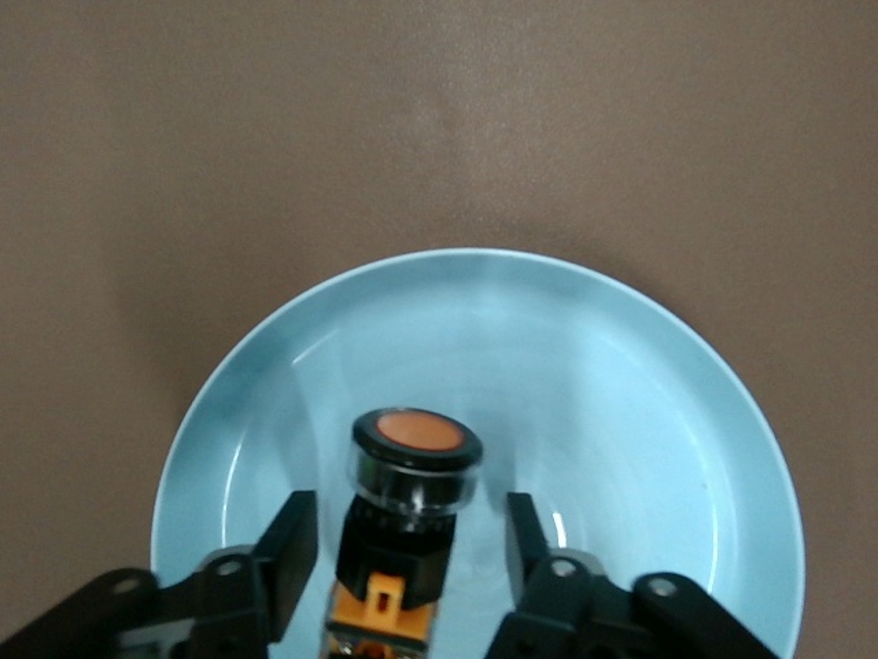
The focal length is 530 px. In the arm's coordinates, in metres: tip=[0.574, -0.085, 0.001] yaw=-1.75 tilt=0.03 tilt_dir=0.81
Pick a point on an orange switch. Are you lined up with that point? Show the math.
Orange switch: pixel (408, 515)
Spot straight below the gripper: (410, 536)
Offset right in the picture ≈ 0.003 m
Offset up in the picture ≈ 0.019 m
Picture right, in the arm's axes = (cos(yaw), sin(yaw)) = (cos(-1.75), sin(-1.75)) = (-0.178, -0.984)
Picture up, in the arm's axes = (-sin(yaw), cos(yaw)) = (0.984, -0.178)
Move = offset right × picture right + offset up × picture up = 0.003 × (-0.178, -0.984) + 0.019 × (0.984, -0.178) = (0.018, -0.006) m
New position = tip + move = (0.574, -0.085) + (0.018, -0.006) = (0.592, -0.091) m
Distance to move = √(0.018² + (-0.006)²) = 0.019 m
Lined up (within 0.02 m)? 0.019 < 0.02, so yes
